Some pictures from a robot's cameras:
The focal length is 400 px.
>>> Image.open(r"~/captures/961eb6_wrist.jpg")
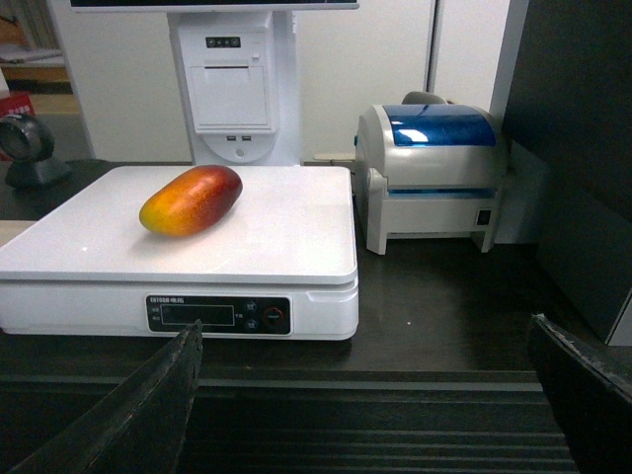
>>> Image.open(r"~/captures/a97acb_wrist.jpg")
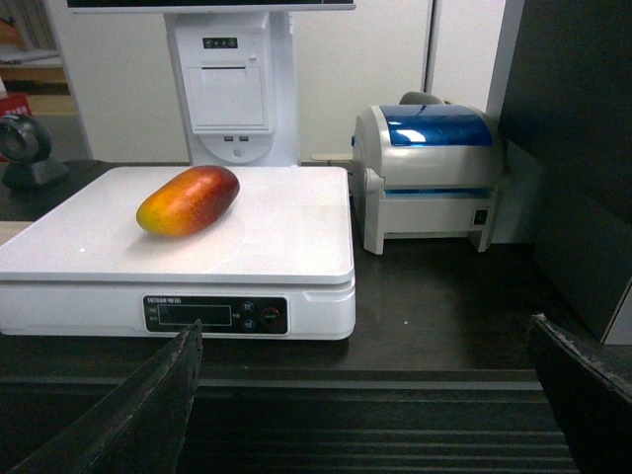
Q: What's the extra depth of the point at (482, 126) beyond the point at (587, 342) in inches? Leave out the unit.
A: 3.5
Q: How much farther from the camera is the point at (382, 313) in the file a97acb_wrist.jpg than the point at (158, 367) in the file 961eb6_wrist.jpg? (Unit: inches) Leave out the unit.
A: 14.3
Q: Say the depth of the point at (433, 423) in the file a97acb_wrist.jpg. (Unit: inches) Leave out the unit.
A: 15.8
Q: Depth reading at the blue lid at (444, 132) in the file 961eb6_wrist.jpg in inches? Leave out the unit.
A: 19.1
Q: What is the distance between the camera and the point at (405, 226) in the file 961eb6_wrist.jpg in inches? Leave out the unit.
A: 20.6
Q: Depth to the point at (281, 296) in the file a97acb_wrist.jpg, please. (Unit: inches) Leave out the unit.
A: 14.1
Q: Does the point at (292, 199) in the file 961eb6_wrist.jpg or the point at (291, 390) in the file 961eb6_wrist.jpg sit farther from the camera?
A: point at (292, 199) in the file 961eb6_wrist.jpg
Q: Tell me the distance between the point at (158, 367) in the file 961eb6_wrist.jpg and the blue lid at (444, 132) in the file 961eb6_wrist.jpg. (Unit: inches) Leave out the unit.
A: 18.5
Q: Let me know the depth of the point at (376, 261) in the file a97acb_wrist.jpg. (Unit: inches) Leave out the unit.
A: 21.1
